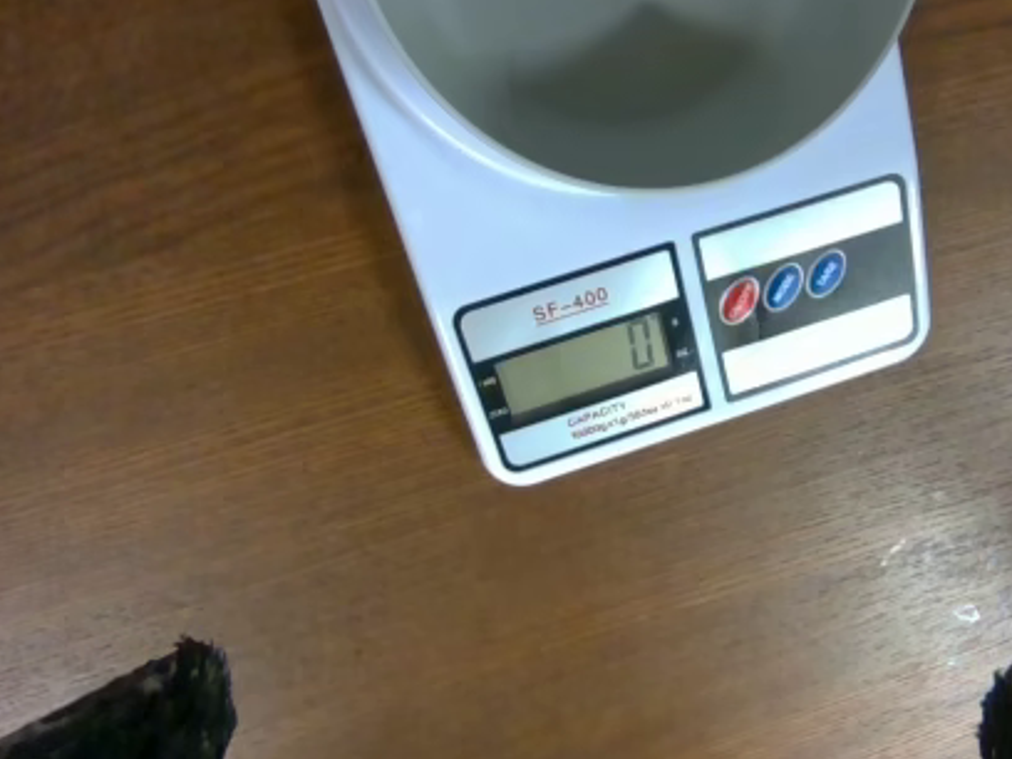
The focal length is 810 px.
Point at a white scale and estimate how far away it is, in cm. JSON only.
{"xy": [638, 122], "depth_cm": 20.2}
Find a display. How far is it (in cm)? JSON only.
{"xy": [611, 355], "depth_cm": 24.6}
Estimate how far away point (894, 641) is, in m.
0.317
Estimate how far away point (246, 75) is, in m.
0.225
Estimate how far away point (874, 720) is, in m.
0.326
